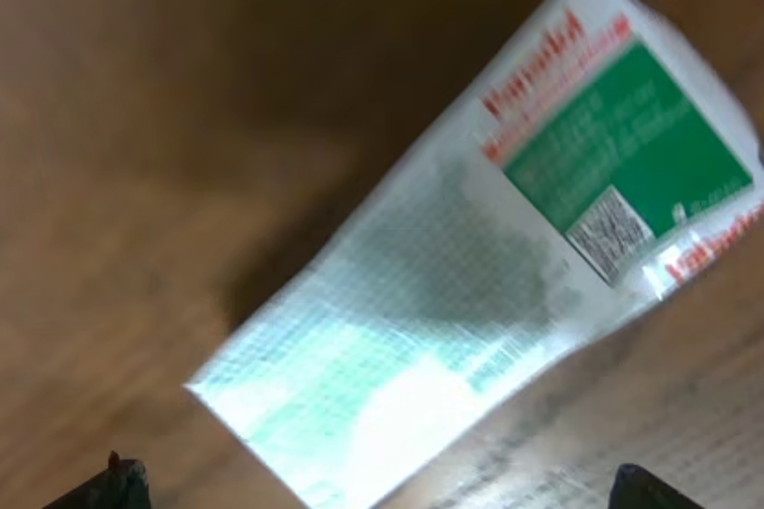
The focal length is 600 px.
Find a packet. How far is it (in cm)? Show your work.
Location: (586, 179)
Endpoints: (282, 478), (700, 60)
Size in the image = sqrt((700 - 282)^2 + (478 - 60)^2) = 591 px
Actual size ≈ 12.0 cm
Depth = focal length * actual size / size in the image = 600 * 12.0 / 591 = 12.2 cm
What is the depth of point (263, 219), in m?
0.154
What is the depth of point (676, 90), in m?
0.104
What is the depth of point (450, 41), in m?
0.137
